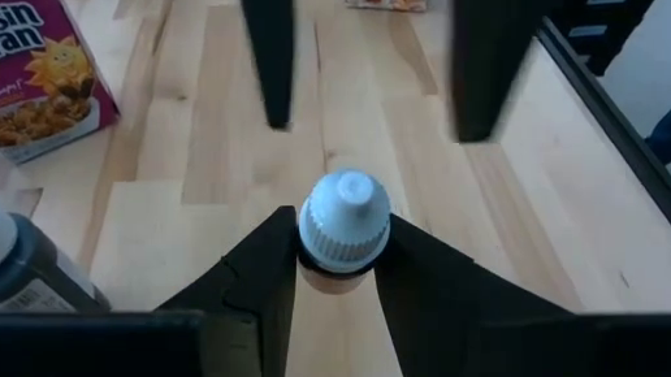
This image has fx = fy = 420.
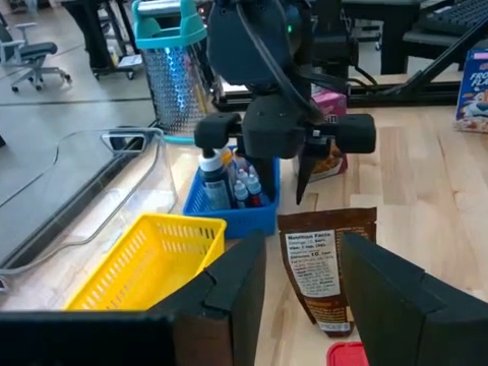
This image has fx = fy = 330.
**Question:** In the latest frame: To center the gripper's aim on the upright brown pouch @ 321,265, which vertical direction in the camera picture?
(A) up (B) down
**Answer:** B

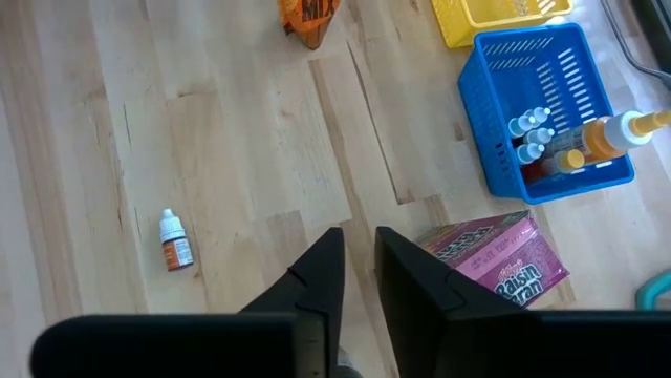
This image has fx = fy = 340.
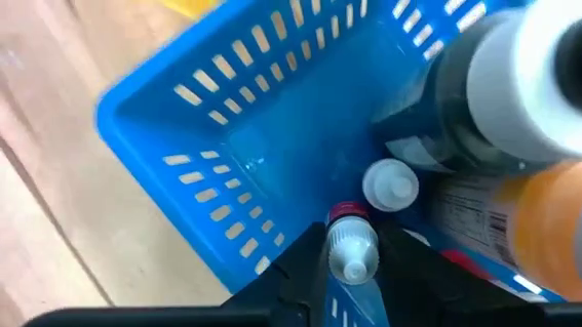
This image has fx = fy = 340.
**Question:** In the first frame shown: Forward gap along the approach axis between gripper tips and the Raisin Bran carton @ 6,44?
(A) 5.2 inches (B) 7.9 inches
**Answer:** A

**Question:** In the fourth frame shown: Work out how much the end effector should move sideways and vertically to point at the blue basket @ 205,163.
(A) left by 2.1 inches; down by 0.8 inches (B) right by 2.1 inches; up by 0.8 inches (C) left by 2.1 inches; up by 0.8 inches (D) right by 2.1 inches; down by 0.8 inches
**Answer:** C

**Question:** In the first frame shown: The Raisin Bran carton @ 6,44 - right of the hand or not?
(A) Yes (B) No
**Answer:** B

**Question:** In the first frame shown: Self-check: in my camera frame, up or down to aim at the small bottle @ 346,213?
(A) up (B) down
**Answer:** A

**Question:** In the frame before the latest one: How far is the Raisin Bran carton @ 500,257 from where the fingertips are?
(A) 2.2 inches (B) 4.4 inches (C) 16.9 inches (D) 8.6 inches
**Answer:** B

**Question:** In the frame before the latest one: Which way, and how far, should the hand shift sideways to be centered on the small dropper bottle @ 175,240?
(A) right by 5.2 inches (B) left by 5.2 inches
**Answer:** B

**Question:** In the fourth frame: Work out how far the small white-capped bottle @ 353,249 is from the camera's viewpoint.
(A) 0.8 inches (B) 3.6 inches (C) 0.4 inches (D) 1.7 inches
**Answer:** B

